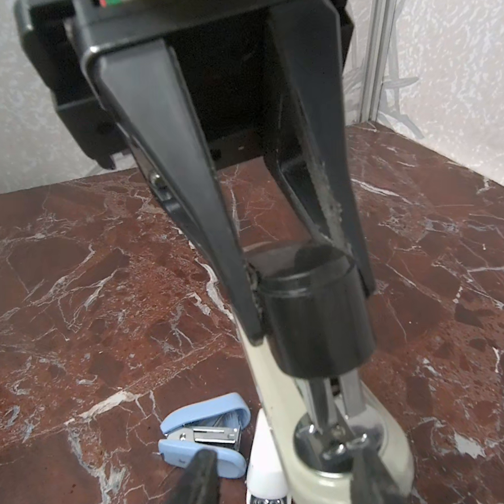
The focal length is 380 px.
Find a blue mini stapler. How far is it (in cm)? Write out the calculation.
Pixel: (209, 424)
Edge pixels: (162, 431), (240, 435)
Size in the image = sqrt((240 - 162)^2 + (435 - 431)^2) = 78 px
True size ≈ 5.3 cm
Depth = focal length * true size / size in the image = 380 * 5.3 / 78 = 25.8 cm
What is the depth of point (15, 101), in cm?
55.2
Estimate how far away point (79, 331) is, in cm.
35.2
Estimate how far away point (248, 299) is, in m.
0.100
